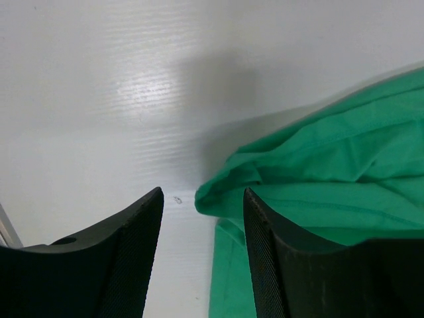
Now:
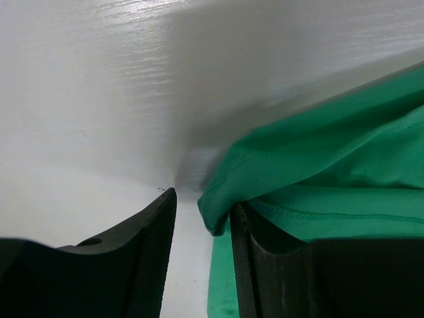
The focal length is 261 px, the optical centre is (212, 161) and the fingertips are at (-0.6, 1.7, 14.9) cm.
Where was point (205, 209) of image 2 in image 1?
[199, 207]
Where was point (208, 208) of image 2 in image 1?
[201, 205]
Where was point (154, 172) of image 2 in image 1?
[165, 180]
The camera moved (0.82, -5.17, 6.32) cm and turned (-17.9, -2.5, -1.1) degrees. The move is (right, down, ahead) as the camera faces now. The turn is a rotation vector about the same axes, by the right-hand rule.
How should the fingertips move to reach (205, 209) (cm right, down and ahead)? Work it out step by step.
Match in image 1: (199, 207)
Lens distortion: small
With the camera's turn undone = (199, 207) rotated by (17.9, 2.5, 1.1) degrees = (210, 125)
Parallax in y = 125 - 209 = -84 px
Pixels from centre = 125 - 161 = -36 px
Depth = (focal length * move down - pixels from centre * move ahead) / parallax = (261 * (-5.17) - (-36) * 6.32) / (-84) = (-1349.37 - (-227.52)) / (-84) = -1121.85 / (-84) = 13.4 cm
Right of the camera = (x - centre x) * depth / focal length = (205 - 212) * 13.4 / 261 = -0.4 cm
Down from the camera = (y - centre y) * depth / focal length = (209 - 161) * 13.4 / 261 = 2.5 cm
From the fingertips = (right, down, depth) - fingertips = (-0.4, 2.5, 13.4) - (-0.6, 1.7, 14.9) = (0.2, 0.8, -1.5) cm
Between the fingers? yes
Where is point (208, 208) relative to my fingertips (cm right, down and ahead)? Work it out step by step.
Match in image 1: (201, 205)
Lens distortion: small
With the camera's turn undone = (201, 205) rotated by (17.9, 2.5, 1.1) degrees = (212, 123)
Parallax in y = 123 - 208 = -85 px
Pixels from centre = 123 - 161 = -38 px
Depth = (focal length * move down - pixels from centre * move ahead) / parallax = (261 * (-5.17) - (-38) * 6.32) / (-85) = (-1349.37 - (-240.16)) / (-85) = -1109.21 / (-85) = 13.0 cm
Right of the camera = (x - centre x) * depth / focal length = (208 - 212) * 13.0 / 261 = -0.2 cm
Down from the camera = (y - centre y) * depth / focal length = (208 - 161) * 13.0 / 261 = 2.3 cm
From the fingertips = (right, down, depth) - fingertips = (-0.2, 2.3, 13.0) - (-0.6, 1.7, 14.9) = (0.4, 0.6, -1.9) cm
Between the fingers? yes
